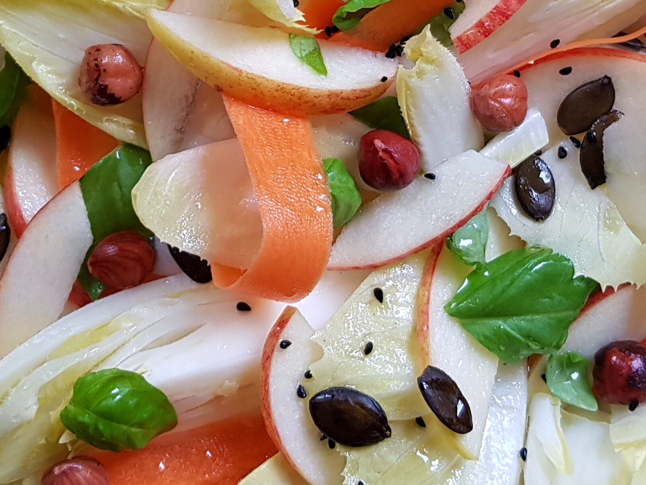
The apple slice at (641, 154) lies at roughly 309 millimetres from the camera.
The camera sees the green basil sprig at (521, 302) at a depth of 296 millimetres.
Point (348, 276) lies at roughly 313 millimetres from the camera.
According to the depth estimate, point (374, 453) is 297 millimetres from the camera.
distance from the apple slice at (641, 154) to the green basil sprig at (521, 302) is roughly 48 millimetres
